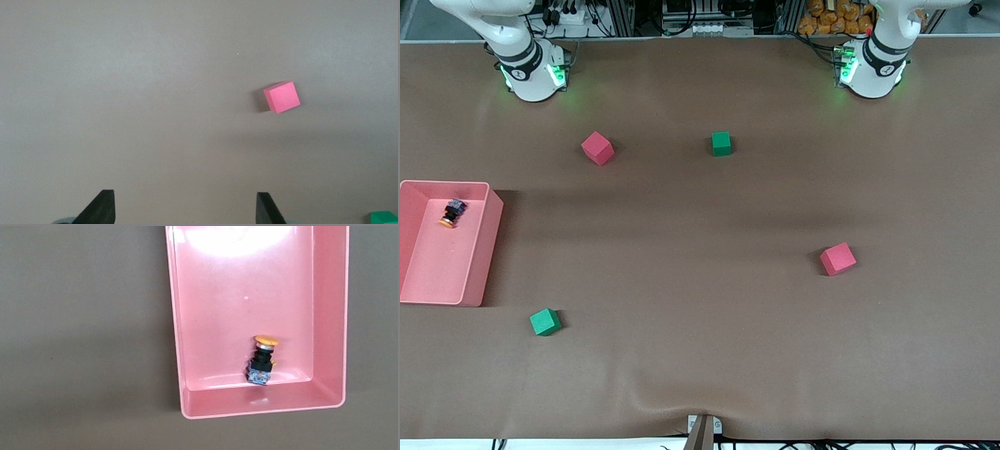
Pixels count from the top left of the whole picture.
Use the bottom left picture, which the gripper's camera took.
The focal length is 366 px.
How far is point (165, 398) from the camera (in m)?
0.646
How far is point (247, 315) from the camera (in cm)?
60.7
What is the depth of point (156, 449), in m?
0.670
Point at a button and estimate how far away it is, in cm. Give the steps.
Location: (263, 360)
Edges: (255, 383), (266, 338)
Span in pixels = sqrt((266 - 255)**2 + (383 - 338)**2) = 46 px
True span ~ 7.8 cm
Distance = focal length * true span / span in pixels = 366 * 7.8 / 46 = 62.1 cm
